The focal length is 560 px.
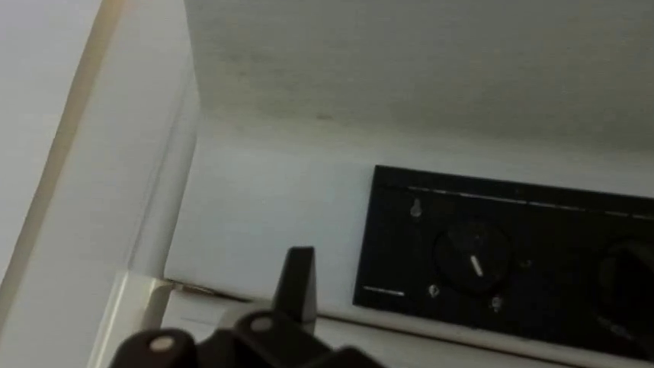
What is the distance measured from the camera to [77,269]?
243 millimetres

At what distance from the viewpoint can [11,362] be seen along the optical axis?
0.780 ft

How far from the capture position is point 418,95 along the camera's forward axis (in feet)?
0.593

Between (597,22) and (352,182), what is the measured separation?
9.6cm

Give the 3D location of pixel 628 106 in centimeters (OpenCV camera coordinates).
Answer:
(8.7, -2.3, 15.8)

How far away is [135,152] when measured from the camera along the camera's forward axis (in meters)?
0.255

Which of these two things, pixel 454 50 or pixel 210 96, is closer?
pixel 454 50

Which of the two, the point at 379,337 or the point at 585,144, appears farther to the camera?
the point at 379,337

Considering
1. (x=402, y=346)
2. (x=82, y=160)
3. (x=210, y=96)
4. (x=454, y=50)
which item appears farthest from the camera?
(x=82, y=160)

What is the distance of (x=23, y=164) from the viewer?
267 millimetres

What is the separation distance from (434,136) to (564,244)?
0.056 meters

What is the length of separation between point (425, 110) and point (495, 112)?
0.023 metres

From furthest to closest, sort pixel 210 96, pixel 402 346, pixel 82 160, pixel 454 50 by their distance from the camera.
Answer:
pixel 82 160 → pixel 210 96 → pixel 402 346 → pixel 454 50

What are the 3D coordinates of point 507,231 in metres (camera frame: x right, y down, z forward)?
(0.059, 0.016, 0.180)

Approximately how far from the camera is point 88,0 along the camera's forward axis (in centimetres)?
28.8

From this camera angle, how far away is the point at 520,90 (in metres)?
0.166

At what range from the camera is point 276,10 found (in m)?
0.171

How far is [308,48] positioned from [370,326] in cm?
9.9

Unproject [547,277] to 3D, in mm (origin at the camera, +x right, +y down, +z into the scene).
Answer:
(70, 30, 173)

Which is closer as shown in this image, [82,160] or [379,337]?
[379,337]

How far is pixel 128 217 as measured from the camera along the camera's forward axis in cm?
24.5

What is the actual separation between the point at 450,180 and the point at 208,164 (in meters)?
0.097

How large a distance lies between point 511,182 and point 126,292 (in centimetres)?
15.8
